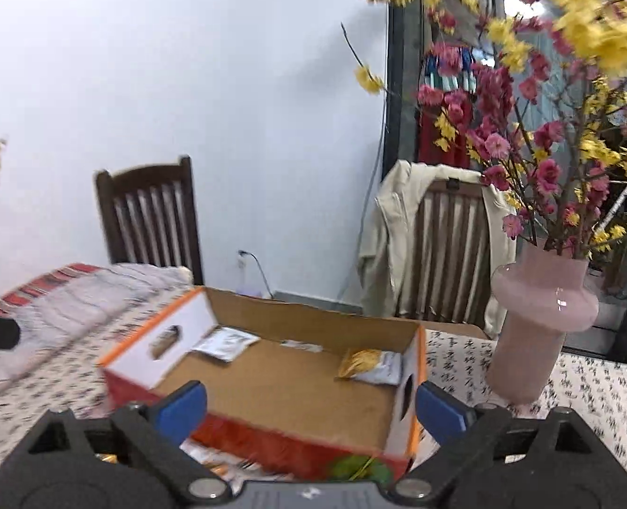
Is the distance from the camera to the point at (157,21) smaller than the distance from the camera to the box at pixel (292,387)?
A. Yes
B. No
B

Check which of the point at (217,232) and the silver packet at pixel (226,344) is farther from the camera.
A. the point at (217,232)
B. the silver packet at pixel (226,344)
A

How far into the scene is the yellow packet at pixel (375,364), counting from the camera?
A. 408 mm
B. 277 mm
A

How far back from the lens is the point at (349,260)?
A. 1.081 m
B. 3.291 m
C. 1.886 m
C

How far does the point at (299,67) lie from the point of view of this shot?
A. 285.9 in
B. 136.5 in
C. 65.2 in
C

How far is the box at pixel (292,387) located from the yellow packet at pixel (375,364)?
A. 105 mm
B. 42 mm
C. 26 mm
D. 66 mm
A

